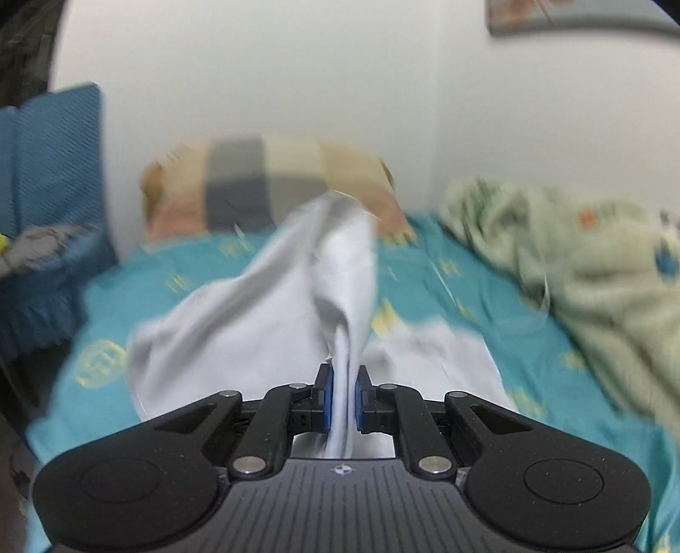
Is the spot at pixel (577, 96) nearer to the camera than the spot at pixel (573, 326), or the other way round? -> spot at pixel (573, 326)
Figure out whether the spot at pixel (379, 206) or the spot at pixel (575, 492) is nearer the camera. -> spot at pixel (575, 492)
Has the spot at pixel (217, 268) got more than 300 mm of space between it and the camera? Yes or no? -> yes
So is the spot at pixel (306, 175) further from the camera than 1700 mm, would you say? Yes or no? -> no
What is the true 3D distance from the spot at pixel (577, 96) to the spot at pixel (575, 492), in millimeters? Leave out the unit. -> 1051
